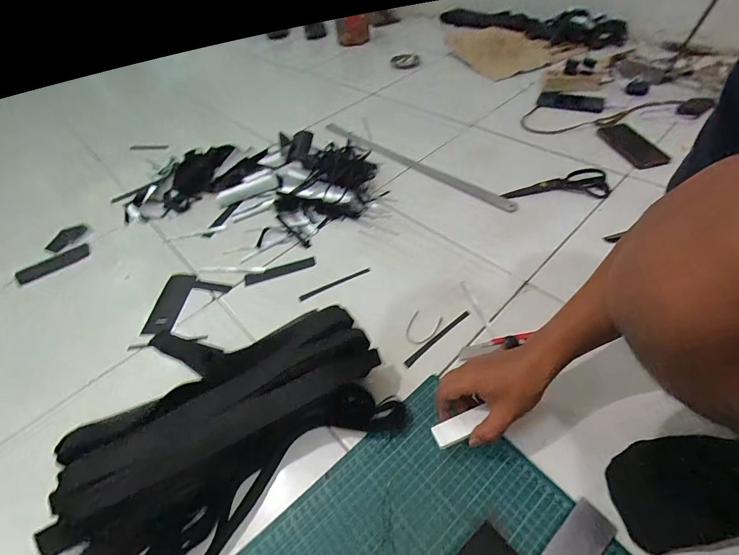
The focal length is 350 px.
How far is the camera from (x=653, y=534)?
368 millimetres

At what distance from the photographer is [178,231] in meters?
0.79

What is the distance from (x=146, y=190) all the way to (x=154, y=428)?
0.68 m

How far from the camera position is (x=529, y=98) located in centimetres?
105.0

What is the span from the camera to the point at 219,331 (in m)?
0.60

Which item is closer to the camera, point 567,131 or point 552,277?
point 552,277

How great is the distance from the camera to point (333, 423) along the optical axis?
0.46m

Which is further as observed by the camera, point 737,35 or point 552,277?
point 737,35

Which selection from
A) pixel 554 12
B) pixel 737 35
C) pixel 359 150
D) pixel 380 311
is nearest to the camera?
pixel 380 311

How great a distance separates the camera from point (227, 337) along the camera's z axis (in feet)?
1.95

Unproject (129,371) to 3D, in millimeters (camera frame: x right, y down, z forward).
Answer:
(-390, 152, 567)

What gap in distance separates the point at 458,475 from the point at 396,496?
3.14 inches

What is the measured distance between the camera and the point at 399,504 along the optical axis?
414mm

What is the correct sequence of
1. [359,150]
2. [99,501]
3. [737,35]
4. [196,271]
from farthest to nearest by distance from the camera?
[737,35] > [359,150] > [196,271] > [99,501]

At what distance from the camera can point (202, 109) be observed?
3.616 feet

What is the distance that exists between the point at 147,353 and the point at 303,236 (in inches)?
13.72

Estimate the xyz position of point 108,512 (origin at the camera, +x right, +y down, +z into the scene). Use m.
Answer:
(-0.306, 0.275, 0.409)

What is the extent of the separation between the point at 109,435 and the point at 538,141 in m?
1.24

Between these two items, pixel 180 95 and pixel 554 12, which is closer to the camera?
pixel 180 95

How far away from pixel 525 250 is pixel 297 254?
437 millimetres

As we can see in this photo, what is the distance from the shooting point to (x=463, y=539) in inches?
15.27

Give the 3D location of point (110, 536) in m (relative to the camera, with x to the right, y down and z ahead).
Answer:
(-0.298, 0.298, 0.402)

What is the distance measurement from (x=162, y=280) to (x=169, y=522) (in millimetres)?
452
